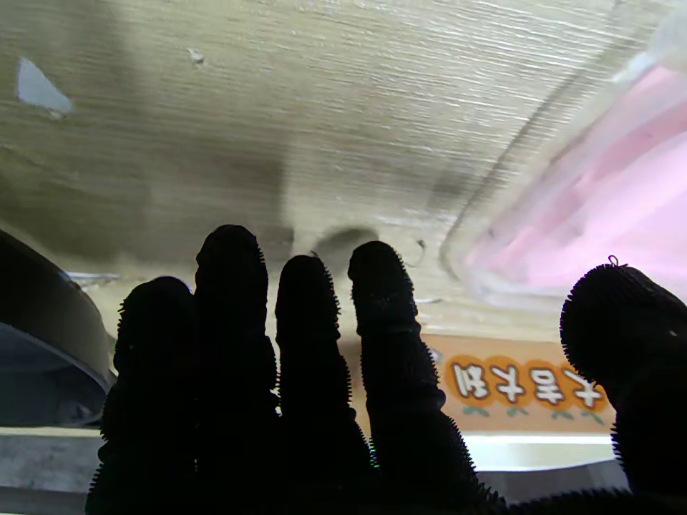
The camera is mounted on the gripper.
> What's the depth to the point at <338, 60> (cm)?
9cm.
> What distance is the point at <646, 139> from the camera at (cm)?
11cm.
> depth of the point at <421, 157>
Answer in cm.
11cm.
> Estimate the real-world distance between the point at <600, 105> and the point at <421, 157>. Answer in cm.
5cm.
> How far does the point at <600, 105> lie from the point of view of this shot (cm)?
10cm.
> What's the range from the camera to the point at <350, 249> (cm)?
15cm.
